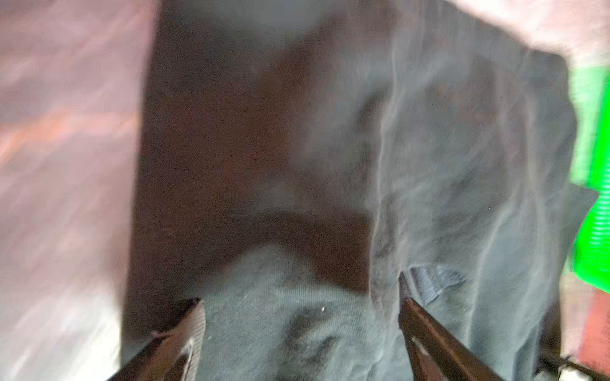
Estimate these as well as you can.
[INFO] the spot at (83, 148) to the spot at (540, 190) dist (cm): 28.7
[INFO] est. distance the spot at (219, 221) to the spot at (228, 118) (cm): 4.4
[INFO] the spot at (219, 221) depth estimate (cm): 9.9
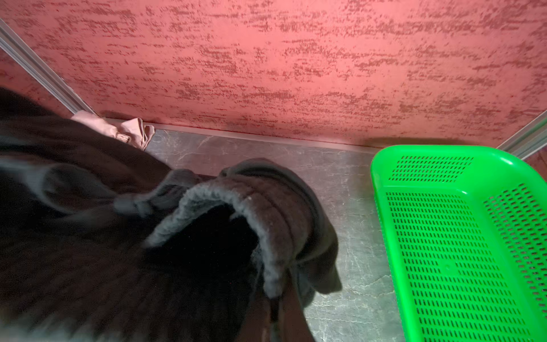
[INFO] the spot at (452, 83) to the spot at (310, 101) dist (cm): 26.0
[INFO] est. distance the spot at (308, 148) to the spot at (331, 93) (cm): 14.4
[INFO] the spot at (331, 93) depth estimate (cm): 41.9
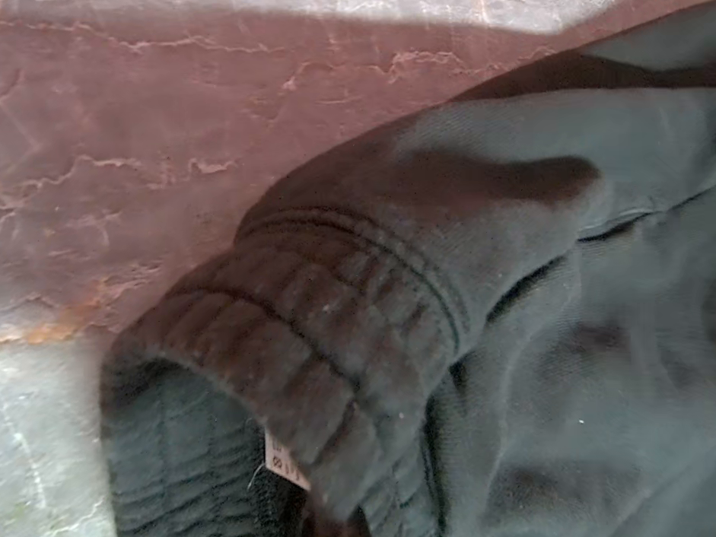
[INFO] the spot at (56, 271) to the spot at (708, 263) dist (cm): 25.9
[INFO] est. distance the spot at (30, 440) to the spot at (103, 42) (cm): 11.7
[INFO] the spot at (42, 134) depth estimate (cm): 15.0
